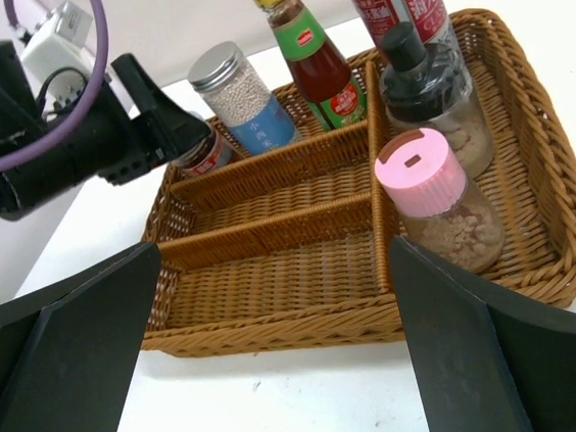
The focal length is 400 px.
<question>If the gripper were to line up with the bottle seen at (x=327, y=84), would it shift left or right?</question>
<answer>right</answer>
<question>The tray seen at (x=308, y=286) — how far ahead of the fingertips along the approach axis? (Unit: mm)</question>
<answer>89 mm</answer>
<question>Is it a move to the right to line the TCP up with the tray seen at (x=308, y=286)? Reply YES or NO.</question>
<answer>YES</answer>
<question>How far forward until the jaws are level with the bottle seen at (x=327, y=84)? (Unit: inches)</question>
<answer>8.8 in</answer>
